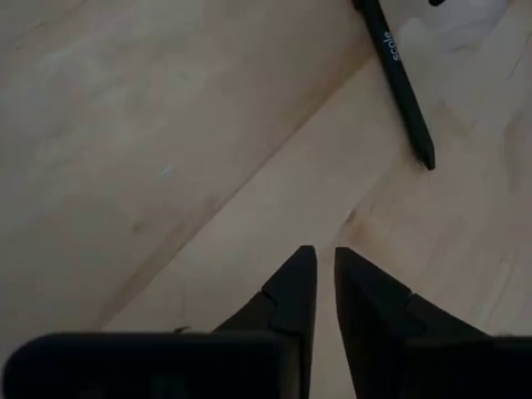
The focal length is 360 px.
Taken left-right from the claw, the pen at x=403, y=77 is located 5.1 centimeters to the right.
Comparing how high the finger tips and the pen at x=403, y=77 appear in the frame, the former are lower.
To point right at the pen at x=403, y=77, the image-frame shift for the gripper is up.
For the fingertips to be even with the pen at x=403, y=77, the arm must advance 11.8 centimeters.
